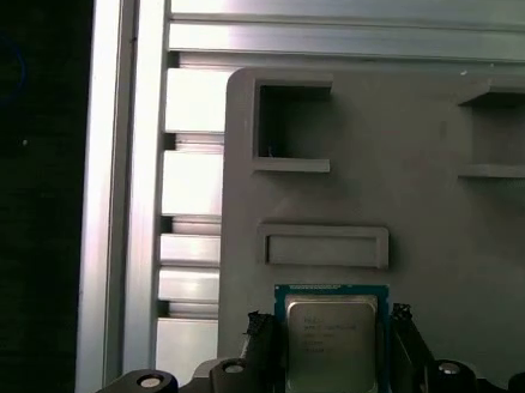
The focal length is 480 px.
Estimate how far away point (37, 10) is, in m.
1.10
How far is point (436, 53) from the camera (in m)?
0.23
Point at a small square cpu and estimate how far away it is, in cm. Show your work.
Location: (335, 325)
Endpoints: (287, 341), (385, 341)
Span in the image = 385 - 287 = 98 px
Real span ≈ 3.0 cm
Depth = focal length × real span / span in the image = 480 × 3.0 / 98 = 14.7 cm
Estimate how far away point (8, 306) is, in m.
1.06
